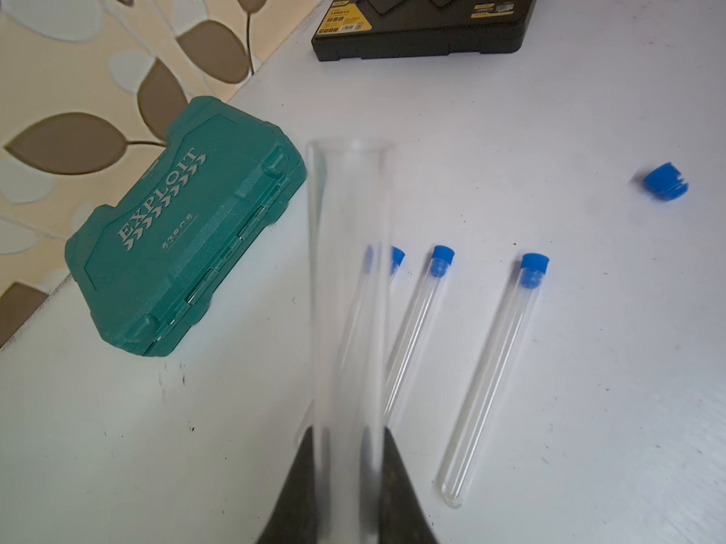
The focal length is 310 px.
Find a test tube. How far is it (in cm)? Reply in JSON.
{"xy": [511, 320], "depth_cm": 20.9}
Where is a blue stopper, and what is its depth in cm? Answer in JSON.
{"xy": [662, 182], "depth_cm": 20.4}
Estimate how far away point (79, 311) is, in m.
0.370
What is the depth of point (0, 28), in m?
0.298
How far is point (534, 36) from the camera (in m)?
0.295
